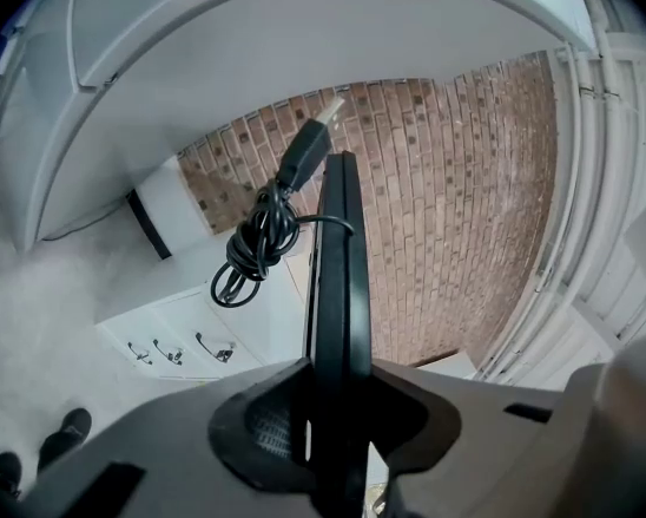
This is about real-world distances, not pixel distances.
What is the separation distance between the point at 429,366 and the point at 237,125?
228.9 centimetres

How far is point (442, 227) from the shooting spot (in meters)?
0.824

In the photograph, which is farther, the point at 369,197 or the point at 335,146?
the point at 369,197

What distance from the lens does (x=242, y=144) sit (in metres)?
0.621

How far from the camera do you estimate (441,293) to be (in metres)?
1.054

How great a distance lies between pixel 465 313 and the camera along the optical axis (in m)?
1.185

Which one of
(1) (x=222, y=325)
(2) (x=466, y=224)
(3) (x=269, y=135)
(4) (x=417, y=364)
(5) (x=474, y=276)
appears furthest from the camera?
(4) (x=417, y=364)

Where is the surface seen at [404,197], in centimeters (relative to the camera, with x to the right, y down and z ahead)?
(37.0, -28.4, 75.1)

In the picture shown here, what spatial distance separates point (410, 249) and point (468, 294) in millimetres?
717

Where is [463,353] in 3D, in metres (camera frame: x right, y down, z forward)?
(1.490, 0.980, 1.424)

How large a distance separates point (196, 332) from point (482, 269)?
5.020ft

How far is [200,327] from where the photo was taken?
1.083ft

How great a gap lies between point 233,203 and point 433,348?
1.942 metres

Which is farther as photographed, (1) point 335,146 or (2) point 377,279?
(2) point 377,279

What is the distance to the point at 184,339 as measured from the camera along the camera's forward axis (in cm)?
35.0

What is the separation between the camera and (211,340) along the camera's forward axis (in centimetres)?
35.1

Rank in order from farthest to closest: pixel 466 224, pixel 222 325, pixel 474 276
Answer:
pixel 474 276 → pixel 466 224 → pixel 222 325

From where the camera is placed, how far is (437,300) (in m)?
1.085

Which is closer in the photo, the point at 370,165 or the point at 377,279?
the point at 370,165

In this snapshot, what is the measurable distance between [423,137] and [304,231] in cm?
65.2

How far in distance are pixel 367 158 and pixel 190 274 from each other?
0.733 meters

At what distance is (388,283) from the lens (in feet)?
3.243

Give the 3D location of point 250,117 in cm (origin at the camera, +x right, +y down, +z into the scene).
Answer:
(-28.1, -55.1, 57.1)
